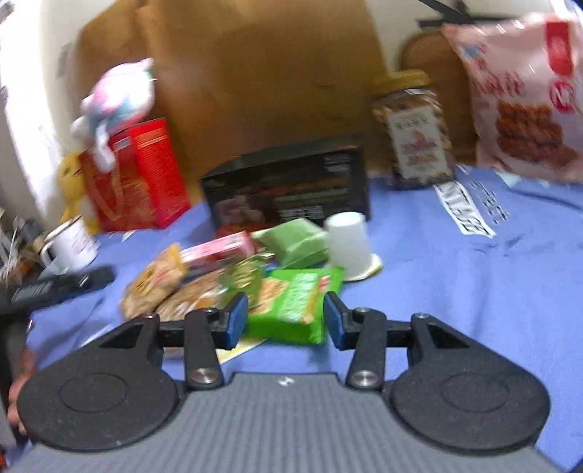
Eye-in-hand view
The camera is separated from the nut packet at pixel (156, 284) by 240 millimeters.
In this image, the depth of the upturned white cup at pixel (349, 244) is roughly 208 millimeters.
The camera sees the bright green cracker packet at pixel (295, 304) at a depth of 176 millimeters.
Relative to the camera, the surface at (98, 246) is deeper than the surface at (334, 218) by 251 millimeters.
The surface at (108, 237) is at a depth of 501 millimeters.
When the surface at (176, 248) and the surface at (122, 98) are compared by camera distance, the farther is the surface at (122, 98).
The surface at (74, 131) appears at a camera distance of 437 millimeters.
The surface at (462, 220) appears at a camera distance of 227 millimeters.
